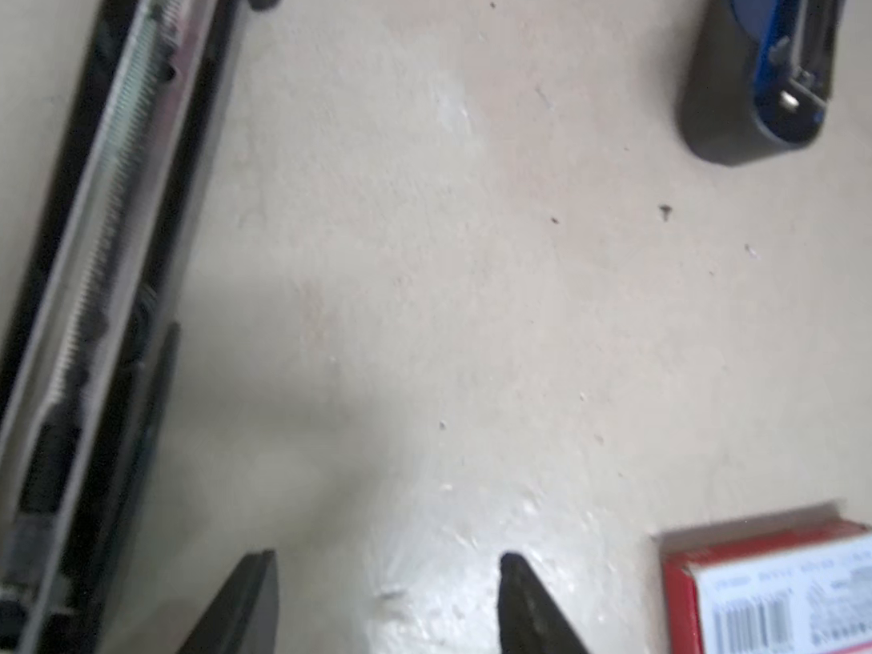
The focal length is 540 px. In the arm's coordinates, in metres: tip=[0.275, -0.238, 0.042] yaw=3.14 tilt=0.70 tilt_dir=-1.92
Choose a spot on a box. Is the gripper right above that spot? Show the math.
Box: pixel (784, 628)
Spot straight below the gripper: (342, 542)
Error right in the picture: about 0.116 m
Error up in the picture: about -0.027 m
Picture right, in the arm's axes = (cos(yaw), sin(yaw)) = (cos(3.14), sin(3.14)) = (-1.000, 0.002)
Picture up, in the arm's axes = (-sin(yaw), cos(yaw)) = (-0.002, -1.000)
Move = error right * picture right + error up * picture up = 0.116 * (-1.000, 0.002) + (-0.027) * (-0.002, -1.000) = (-0.116, 0.027) m
New position = tip + move = (0.275, -0.238) + (-0.116, 0.027) = (0.159, -0.211) m
Length of the move = sqrt((-0.116)^2 + 0.027^2) = 0.119 m
Lined up (within 0.02 m)? 0.119 >= 0.02, so no
